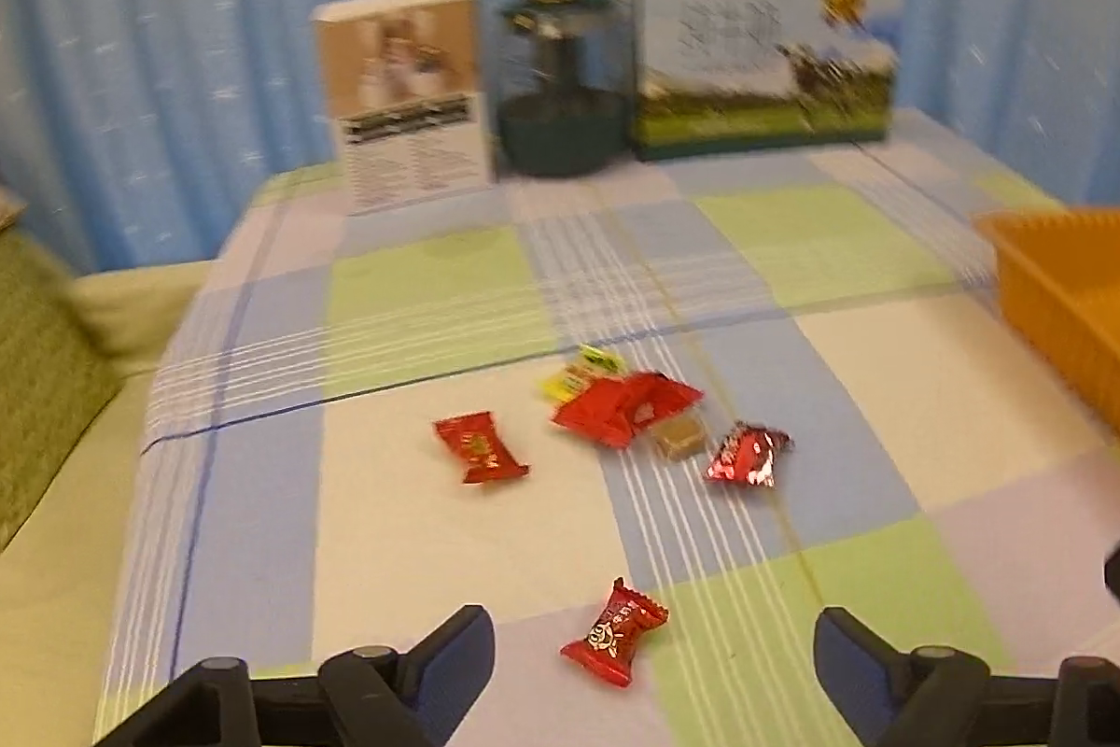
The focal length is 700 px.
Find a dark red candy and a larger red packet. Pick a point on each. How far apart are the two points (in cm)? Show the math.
Dark red candy: at (747, 456), depth: about 33.7 cm
Larger red packet: at (625, 408), depth: about 34.6 cm
Difference across the image: about 6.4 cm
Depth difference = 34.6 - 33.7 = 0.9 cm
Total distance = sqrt(difference across the image^2 + depth difference^2) = sqrt(6.4^2 + 0.9^2) = 6.5 cm
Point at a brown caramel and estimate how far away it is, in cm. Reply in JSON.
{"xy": [679, 438], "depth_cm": 35.0}
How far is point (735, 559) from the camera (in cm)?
31.0
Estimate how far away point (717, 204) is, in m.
0.555
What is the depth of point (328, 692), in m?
0.083
